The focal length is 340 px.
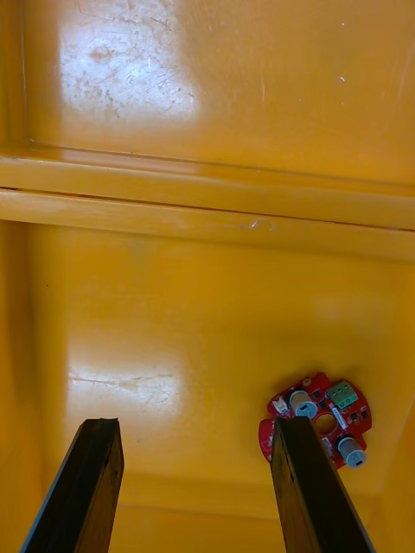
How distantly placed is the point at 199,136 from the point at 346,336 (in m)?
0.177

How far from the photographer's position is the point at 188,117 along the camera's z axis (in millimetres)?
210

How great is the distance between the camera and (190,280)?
242mm

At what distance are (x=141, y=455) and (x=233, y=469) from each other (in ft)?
0.268

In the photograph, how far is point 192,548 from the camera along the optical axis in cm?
29.8

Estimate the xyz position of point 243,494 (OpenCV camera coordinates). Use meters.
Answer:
(0.040, 0.204, 0.303)

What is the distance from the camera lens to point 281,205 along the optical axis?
6.35 inches

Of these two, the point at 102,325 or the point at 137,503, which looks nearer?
the point at 102,325

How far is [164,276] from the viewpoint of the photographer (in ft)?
0.795

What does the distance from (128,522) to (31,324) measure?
209 mm

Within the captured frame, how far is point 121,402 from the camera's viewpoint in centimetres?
27.7

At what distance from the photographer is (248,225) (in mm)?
165

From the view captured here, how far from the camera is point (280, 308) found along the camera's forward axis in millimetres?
246

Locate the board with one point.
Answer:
[316,421]

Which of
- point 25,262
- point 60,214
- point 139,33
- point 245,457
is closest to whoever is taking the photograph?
point 60,214

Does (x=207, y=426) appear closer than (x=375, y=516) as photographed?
Yes

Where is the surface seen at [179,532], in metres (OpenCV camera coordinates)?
(-0.018, 0.241, 0.305)

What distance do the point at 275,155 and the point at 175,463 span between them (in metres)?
0.265
